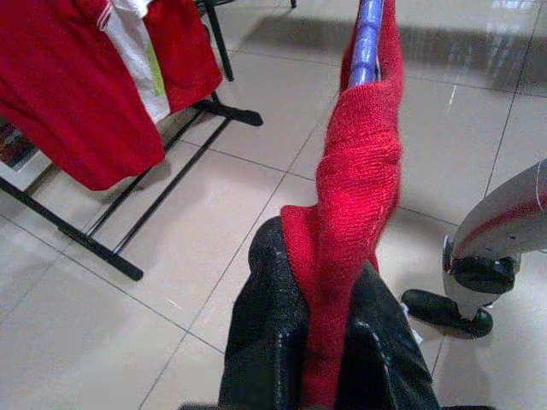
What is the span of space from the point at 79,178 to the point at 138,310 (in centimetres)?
41.1

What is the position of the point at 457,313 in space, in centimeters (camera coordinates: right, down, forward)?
(38.1, 22.2, 73.6)

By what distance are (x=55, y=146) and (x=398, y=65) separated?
1.002m

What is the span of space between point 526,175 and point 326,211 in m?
0.428

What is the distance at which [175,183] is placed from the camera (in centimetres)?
113.7

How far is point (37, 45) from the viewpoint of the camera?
27.51 inches

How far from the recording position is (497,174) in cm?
95.6

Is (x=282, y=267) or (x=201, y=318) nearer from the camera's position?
(x=282, y=267)

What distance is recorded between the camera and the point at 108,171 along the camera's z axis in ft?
3.197

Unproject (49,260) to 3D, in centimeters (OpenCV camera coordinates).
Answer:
(-70.0, 15.9, 105.8)

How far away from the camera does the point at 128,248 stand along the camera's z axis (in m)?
1.038

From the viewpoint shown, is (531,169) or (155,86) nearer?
(531,169)

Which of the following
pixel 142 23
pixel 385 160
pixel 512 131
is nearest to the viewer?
pixel 385 160

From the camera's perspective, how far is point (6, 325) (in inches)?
37.98

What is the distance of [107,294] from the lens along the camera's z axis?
3.162 ft

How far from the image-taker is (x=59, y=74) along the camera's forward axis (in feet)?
2.466

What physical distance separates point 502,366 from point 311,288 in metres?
0.851

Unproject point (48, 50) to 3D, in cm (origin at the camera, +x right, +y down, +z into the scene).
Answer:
(-47.4, -32.8, 71.1)

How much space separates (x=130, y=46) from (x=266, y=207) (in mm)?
541

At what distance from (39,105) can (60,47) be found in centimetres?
15.1

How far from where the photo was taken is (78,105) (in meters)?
0.812

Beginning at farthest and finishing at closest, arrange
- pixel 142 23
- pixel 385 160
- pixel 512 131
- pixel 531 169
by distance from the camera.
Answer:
pixel 512 131, pixel 142 23, pixel 531 169, pixel 385 160

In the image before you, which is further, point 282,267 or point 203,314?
point 203,314
